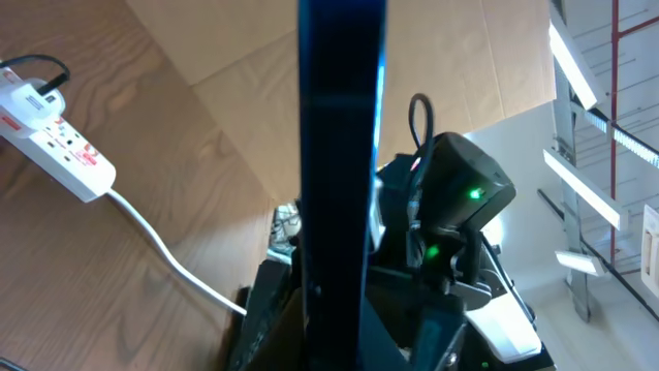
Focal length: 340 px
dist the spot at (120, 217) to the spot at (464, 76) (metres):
0.732
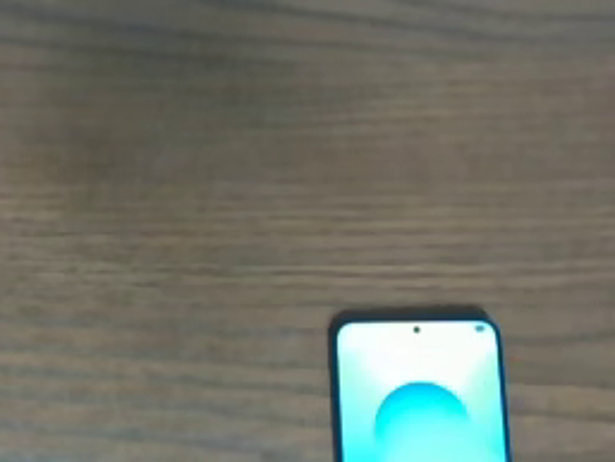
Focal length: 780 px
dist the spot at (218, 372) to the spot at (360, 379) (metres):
0.061
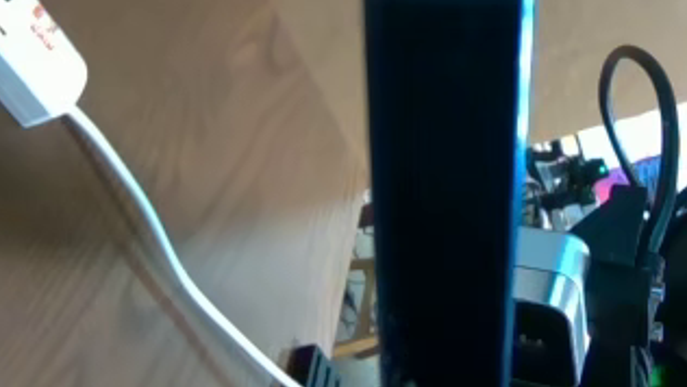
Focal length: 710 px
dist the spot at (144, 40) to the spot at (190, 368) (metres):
0.268
